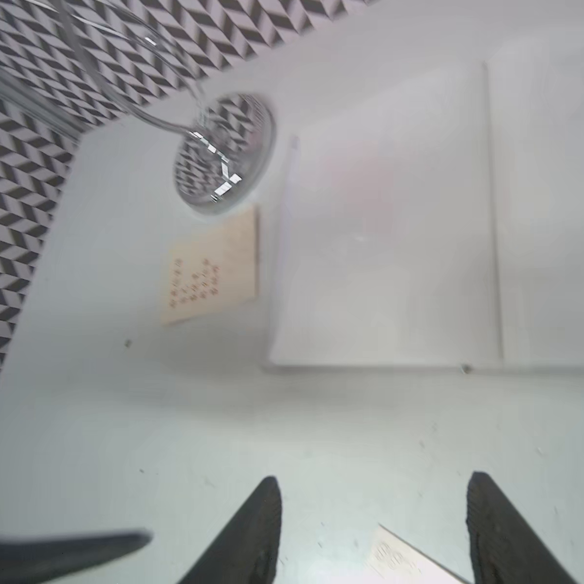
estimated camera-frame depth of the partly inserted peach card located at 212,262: 14.6 in
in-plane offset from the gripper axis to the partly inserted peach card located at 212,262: Left 6.1 in; down 1.7 in
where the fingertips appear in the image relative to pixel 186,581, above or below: Above
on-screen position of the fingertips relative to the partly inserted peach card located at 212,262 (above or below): Below
